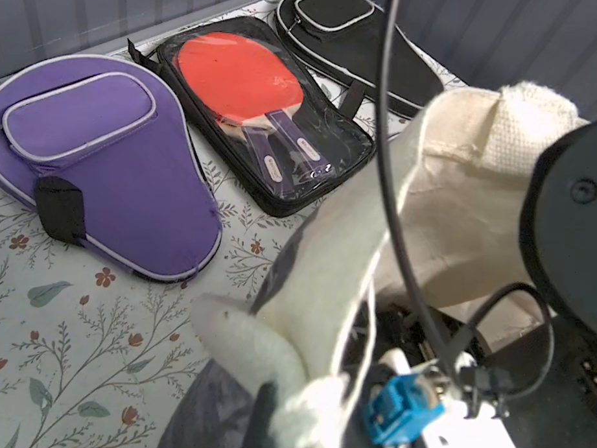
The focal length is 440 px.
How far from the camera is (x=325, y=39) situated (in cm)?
60.2

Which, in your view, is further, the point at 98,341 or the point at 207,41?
the point at 207,41

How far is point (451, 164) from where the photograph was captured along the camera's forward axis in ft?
0.573

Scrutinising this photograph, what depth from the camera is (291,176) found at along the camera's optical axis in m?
0.470

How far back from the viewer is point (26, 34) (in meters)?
0.464

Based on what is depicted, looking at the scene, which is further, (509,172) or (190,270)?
(190,270)

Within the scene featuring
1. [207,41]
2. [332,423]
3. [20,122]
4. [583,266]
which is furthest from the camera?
[207,41]

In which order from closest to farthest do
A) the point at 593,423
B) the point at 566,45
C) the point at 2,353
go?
the point at 593,423
the point at 2,353
the point at 566,45

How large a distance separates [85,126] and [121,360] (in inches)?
8.74

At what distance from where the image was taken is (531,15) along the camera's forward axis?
622mm

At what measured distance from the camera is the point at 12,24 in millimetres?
444

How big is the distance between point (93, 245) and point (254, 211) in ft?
0.522

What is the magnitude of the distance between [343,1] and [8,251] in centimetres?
54.7

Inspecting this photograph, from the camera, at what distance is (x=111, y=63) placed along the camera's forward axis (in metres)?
0.484

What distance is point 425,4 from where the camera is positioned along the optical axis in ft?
2.346

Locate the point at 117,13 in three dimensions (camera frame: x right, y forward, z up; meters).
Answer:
(-0.234, 0.530, 0.255)

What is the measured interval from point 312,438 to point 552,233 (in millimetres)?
78

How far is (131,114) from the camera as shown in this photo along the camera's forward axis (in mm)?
459

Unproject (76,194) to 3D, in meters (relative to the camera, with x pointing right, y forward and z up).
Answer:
(-0.207, 0.404, 0.028)

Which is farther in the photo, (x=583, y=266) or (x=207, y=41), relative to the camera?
(x=207, y=41)

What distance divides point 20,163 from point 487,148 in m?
0.412

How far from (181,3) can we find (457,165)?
0.558 meters

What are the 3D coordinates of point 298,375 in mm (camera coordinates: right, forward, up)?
(0, 92, -28)
